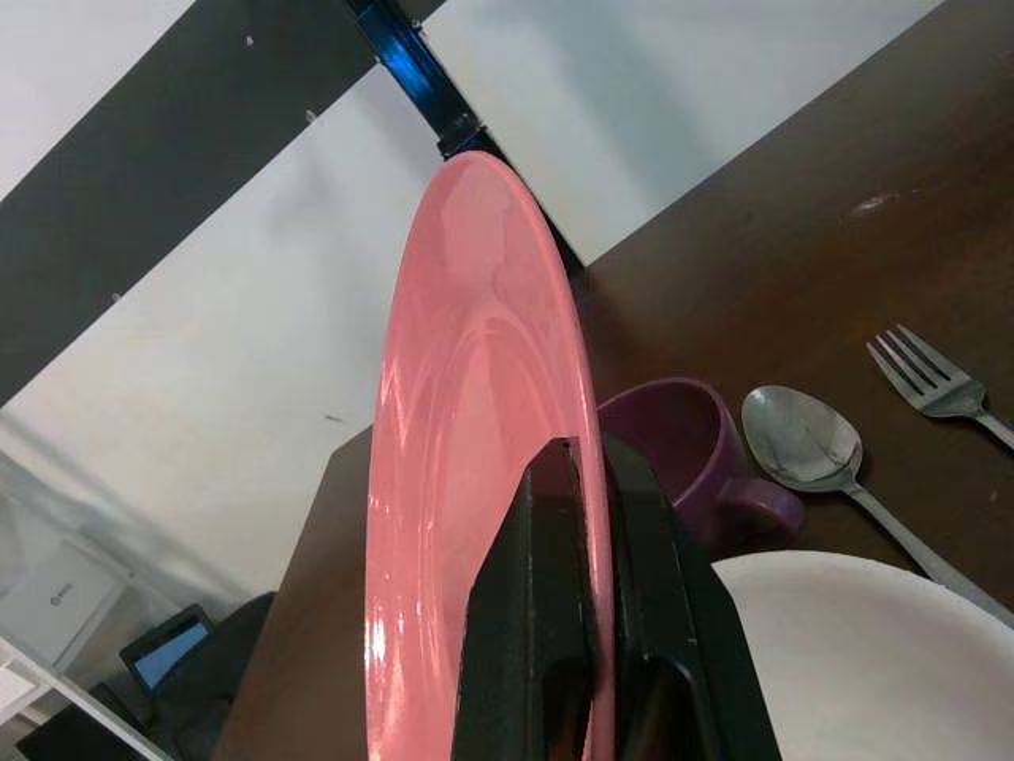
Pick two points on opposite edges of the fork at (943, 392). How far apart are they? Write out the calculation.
Real size ≈ 2.5 cm
Opposite edges: (925, 416), (961, 369)
Apparent size = √((961 - 925)² + (416 - 369)²) = 59 px
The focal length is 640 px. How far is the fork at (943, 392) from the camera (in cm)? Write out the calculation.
Depth = focal length · real size / apparent size = 640 · 2.5 / 59 = 27.1 cm
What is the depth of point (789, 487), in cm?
26.1
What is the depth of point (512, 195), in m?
0.11
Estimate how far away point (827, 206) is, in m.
0.42
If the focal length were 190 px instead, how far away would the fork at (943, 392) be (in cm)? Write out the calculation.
Depth = focal length · real size / apparent size = 190 · 2.5 / 59 = 8.1 cm
